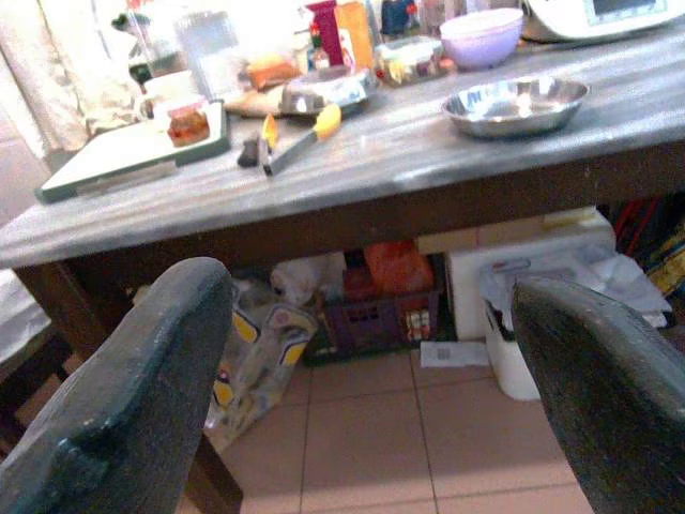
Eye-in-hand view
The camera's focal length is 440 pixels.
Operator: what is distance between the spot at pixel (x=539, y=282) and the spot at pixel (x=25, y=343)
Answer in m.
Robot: 1.007
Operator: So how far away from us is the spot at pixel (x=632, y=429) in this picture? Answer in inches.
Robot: 2.4
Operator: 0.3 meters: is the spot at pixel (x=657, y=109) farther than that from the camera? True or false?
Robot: true
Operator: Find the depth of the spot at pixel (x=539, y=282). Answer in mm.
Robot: 92
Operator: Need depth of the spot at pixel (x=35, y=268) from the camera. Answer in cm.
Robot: 52.8
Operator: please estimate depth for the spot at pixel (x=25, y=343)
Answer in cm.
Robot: 83.4
